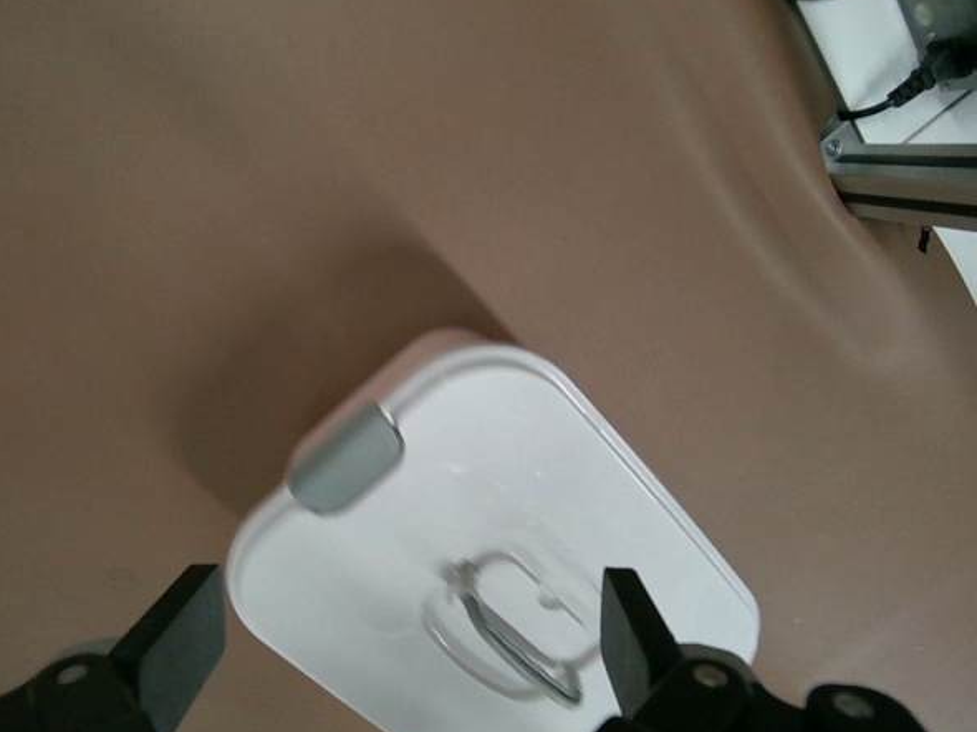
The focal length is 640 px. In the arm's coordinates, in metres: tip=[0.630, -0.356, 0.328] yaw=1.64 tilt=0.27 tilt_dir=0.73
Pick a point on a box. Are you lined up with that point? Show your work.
Box: pixel (497, 436)
Spot straight below the gripper: (361, 314)
Error right in the image ~ 0.066 m
Error up in the image ~ -0.039 m
Image right, in the arm's axes = (cos(yaw), sin(yaw)) = (cos(1.64), sin(1.64)) = (-0.069, 0.998)
Image up, in the arm's axes = (-sin(yaw), cos(yaw)) = (-0.998, -0.069)
Move = error right * image right + error up * image up = 0.066 * (-0.069, 0.998) + (-0.039) * (-0.998, -0.069) = (0.034, 0.069) m
Goal = tip + move = (0.630, -0.356) + (0.034, 0.069) = (0.664, -0.287) m
Length of the move = sqrt(0.034**2 + 0.069**2) = 0.077 m
Lined up (within 0.02 m)? 0.077 >= 0.02, so no
